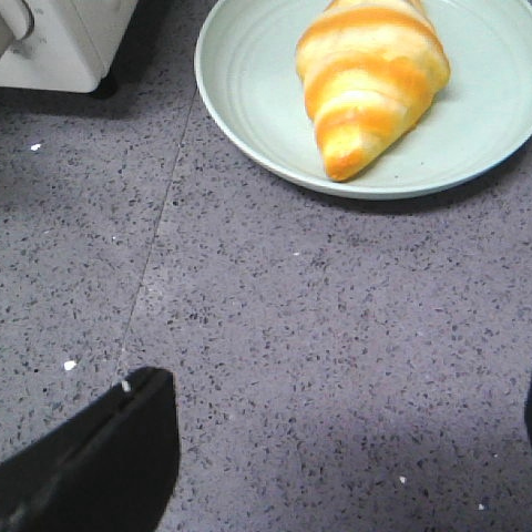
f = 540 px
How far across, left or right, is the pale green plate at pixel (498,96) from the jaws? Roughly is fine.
right 9 centimetres
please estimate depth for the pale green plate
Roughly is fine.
around 31 centimetres
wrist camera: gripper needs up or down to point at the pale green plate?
up
